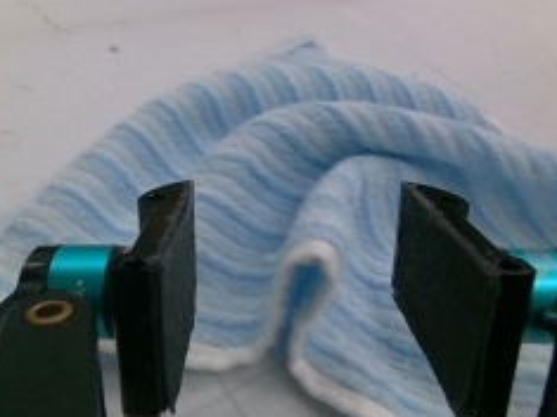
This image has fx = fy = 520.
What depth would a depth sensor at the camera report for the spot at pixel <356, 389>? Roughly 15.5 centimeters.
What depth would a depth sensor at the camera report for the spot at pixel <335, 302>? Roughly 17.4 centimeters.
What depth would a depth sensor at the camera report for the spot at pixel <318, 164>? Roughly 20.7 centimeters.
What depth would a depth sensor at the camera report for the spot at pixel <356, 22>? Roughly 37.5 centimeters.
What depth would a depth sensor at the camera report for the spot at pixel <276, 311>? Roughly 16.8 centimeters.
